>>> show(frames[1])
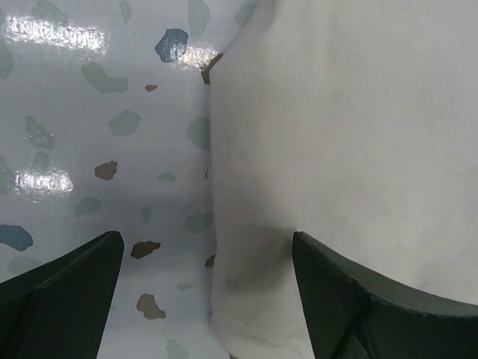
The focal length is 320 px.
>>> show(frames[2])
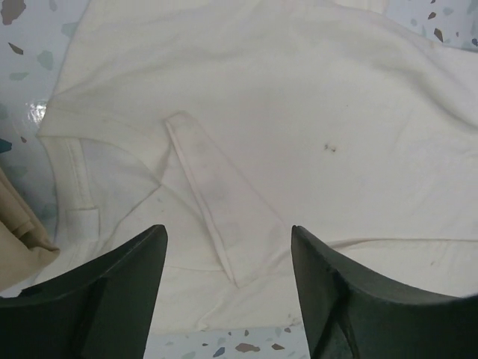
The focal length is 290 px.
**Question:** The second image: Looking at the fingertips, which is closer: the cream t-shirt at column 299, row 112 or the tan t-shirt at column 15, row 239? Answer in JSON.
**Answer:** {"answer": "tan t-shirt"}

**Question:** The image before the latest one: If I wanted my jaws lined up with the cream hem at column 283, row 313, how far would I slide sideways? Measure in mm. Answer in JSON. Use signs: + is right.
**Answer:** {"right_mm": 41}

